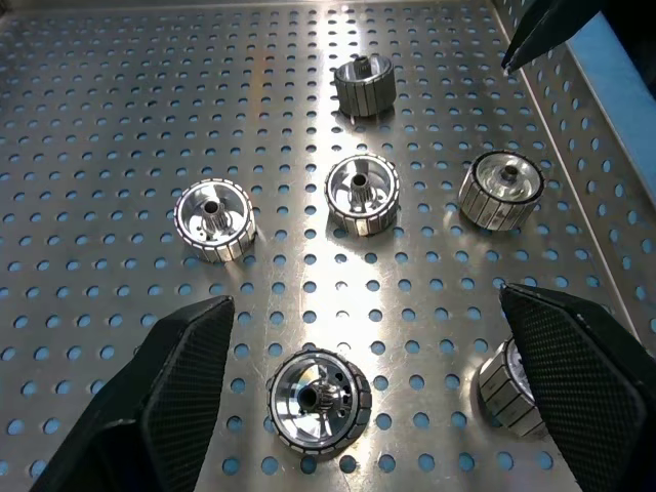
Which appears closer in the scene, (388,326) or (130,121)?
(388,326)

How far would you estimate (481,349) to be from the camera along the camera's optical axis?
177mm

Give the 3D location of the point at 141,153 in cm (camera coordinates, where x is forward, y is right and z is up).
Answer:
(23.3, -10.9, 5.7)

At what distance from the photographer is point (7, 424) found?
16.6cm

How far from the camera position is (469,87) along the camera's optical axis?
255mm

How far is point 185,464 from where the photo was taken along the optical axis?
71 mm

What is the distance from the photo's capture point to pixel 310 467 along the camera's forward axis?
155mm

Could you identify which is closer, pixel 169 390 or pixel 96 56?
pixel 169 390

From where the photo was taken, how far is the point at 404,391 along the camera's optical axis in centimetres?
16.8

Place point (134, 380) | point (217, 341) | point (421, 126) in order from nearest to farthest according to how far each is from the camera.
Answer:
point (134, 380), point (217, 341), point (421, 126)

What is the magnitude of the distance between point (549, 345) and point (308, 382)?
0.09m

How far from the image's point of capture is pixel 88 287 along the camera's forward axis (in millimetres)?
194

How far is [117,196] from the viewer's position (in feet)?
0.72

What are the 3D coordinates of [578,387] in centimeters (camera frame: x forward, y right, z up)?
(7.4, 4.6, -2.5)

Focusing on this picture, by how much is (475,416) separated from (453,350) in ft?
0.09

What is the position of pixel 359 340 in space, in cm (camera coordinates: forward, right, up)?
(17.9, 1.3, -4.0)

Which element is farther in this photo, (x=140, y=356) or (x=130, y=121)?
(x=130, y=121)

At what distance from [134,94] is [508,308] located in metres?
0.26

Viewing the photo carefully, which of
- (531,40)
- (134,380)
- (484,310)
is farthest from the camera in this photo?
(484,310)

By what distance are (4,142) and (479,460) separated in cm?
30.5

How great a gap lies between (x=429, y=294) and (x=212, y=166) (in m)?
0.14

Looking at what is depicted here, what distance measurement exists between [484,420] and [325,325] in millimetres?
76

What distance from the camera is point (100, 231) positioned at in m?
0.21
